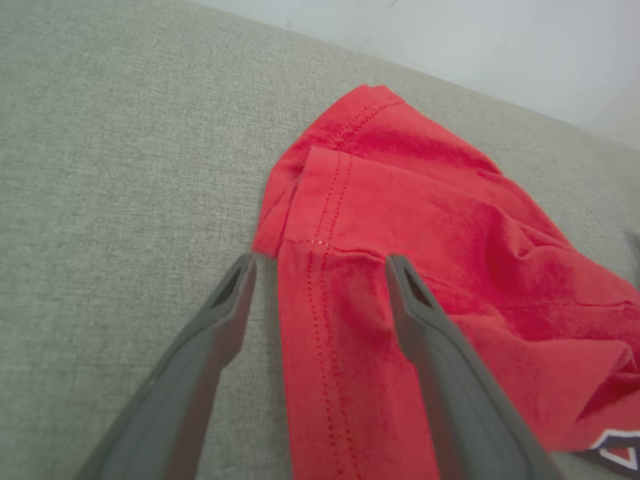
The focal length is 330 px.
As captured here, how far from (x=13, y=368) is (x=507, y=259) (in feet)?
0.561

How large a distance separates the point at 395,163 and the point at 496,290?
0.241 ft

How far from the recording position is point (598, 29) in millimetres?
430

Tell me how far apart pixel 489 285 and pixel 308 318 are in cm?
8.2

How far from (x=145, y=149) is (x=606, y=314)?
0.205 meters

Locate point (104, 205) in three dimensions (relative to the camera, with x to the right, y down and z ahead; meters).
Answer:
(-0.078, -0.013, 0.115)

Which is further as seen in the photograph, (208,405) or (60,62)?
(60,62)

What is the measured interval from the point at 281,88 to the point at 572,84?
1.837ft

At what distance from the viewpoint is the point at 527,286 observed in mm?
135

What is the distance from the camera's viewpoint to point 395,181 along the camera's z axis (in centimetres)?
13.8

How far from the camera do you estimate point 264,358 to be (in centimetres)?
10.8

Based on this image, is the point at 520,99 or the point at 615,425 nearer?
the point at 615,425

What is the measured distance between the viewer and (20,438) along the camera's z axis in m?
0.079

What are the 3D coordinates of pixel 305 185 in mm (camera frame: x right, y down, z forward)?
(-6, -21, 126)

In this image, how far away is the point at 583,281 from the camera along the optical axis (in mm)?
136

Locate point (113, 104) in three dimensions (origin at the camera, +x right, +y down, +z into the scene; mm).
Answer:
(-92, -60, 140)

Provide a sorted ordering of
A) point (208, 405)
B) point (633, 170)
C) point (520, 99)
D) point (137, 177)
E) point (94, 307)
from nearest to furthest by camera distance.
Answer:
point (208, 405)
point (94, 307)
point (137, 177)
point (633, 170)
point (520, 99)

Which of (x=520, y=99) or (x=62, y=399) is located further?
(x=520, y=99)

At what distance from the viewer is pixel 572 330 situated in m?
0.131

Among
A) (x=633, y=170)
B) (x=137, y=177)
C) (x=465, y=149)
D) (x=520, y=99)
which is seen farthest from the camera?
(x=520, y=99)

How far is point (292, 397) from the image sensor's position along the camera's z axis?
0.097m

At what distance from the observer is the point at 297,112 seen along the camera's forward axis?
178mm
